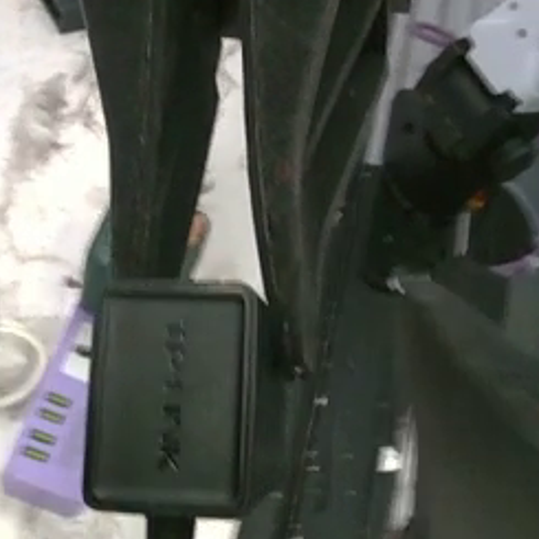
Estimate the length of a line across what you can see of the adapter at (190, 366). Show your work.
Physical size ≈ 3.4 cm
Opposite edges: (181, 515), (196, 285)
Apparent size = √((196 - 181)² + (515 - 285)²) = 230 px
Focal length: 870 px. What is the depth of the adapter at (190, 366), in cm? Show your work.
Depth = focal length × physical size / apparent size = 870 × 3.4 / 230 = 12.9 cm
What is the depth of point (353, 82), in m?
0.188
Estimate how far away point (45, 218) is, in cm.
55.7
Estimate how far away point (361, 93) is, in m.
0.189
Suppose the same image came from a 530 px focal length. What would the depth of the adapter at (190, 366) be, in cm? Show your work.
Depth = focal length × physical size / apparent size = 530 × 3.4 / 230 = 7.8 cm
